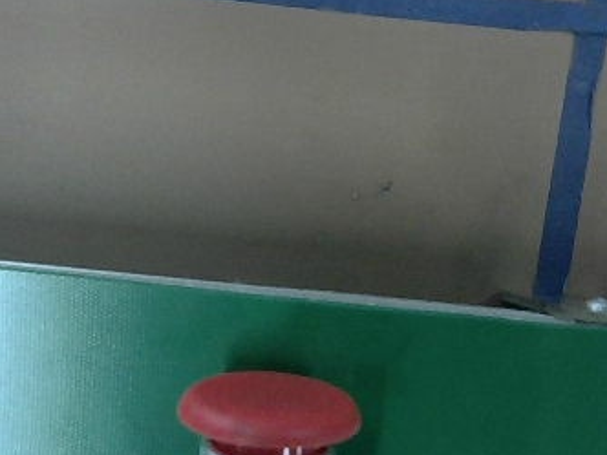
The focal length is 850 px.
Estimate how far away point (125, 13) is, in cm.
26.6
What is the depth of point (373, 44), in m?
0.26
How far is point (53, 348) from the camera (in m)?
0.20
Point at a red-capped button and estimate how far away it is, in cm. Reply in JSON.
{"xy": [251, 410], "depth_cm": 18.3}
